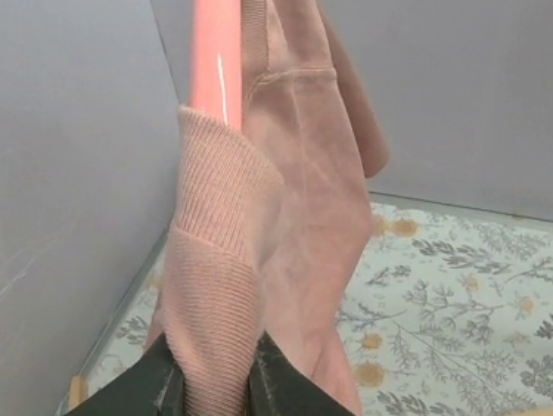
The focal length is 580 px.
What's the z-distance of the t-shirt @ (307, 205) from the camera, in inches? Approx. 8.0 in
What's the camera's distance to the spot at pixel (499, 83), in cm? Approx. 62.7 cm
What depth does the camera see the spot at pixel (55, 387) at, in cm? Approx. 62.3 cm
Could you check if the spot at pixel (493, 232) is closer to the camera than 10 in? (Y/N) N
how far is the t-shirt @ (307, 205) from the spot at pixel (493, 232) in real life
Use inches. Approx. 21.8 in
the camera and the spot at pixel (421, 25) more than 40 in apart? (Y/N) N
